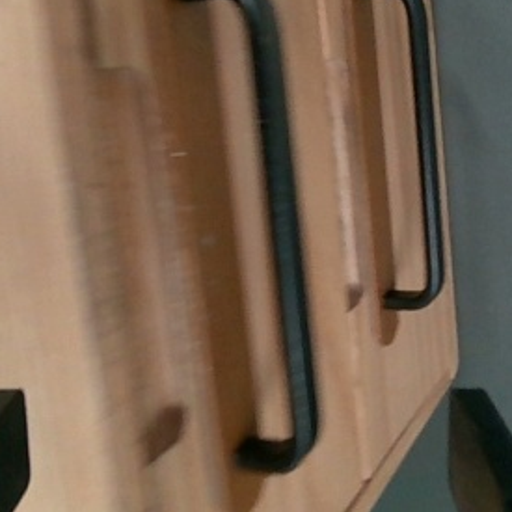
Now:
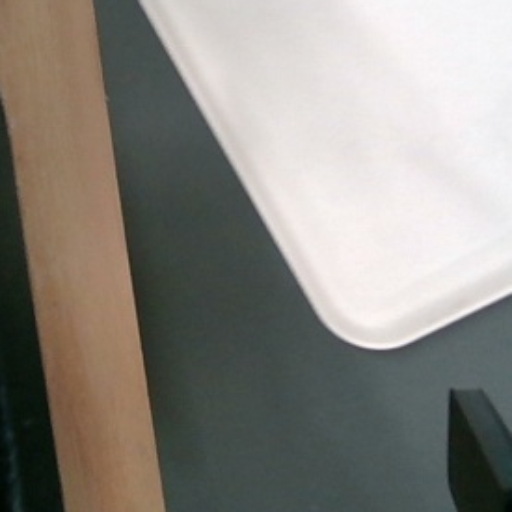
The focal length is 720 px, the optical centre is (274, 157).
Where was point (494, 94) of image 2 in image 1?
out of view
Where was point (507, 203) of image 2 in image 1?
out of view
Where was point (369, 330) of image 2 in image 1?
out of view
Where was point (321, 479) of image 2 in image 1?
out of view
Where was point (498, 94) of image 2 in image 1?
out of view
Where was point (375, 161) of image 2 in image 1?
out of view
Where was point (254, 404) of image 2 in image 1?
out of view
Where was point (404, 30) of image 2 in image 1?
out of view
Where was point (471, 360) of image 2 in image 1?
out of view
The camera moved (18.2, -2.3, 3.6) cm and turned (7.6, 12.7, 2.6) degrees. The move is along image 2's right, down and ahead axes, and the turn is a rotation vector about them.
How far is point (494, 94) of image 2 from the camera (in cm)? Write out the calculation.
Match in image 1: out of view, so can't triangulate
Depth by eye ≈ 36.0 cm
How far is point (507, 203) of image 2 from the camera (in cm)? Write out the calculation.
Match in image 1: out of view, so can't triangulate
Depth by eye ≈ 36.2 cm
